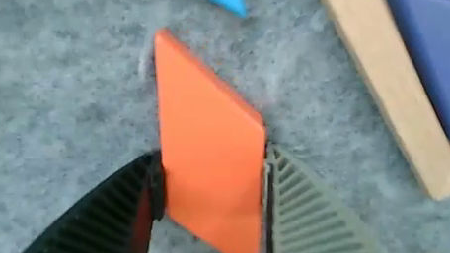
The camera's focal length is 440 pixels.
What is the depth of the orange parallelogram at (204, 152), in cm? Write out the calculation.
Physical span ≈ 2.8 cm
Opposite edges: (162, 155), (264, 148)
Span in the image = √((264 - 162)² + (155 - 148)²) = 102 px
Distance = focal length · physical span / span in the image = 440 · 2.8 / 102 = 12.1 cm
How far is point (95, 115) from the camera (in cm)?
12.9
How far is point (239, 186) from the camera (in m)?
0.123
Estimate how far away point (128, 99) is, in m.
0.127
